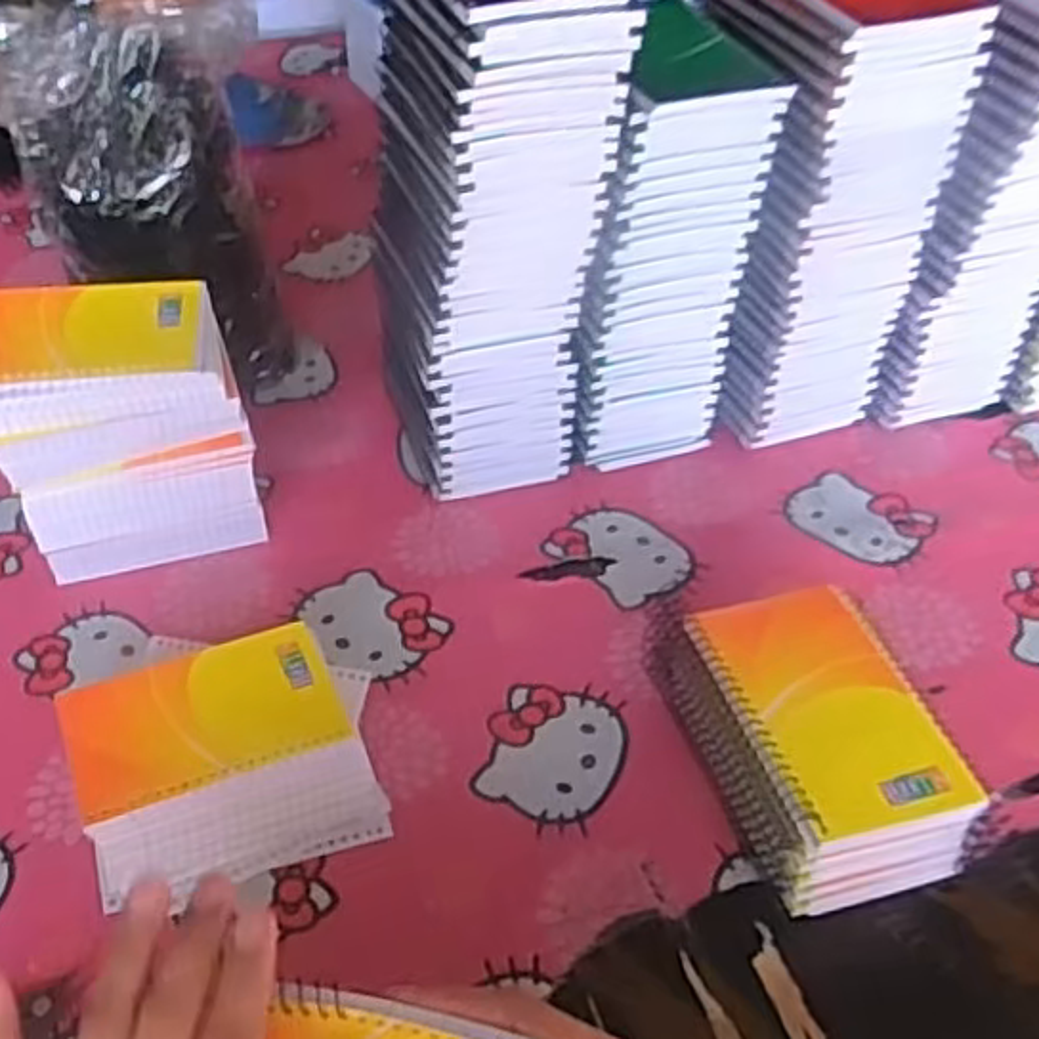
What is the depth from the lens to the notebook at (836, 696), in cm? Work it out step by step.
Edge pixels: (687, 619), (984, 801)
Physical span across the line of sight: about 16.2 cm
Apparent span = sqrt((984 - 687)^2 + (801 - 619)^2) = 348 px
Focal length: about 1130 px
Distance from the camera = focal length * physical span / apparent span = 1130 * 16.2 / 348 = 52.6 cm
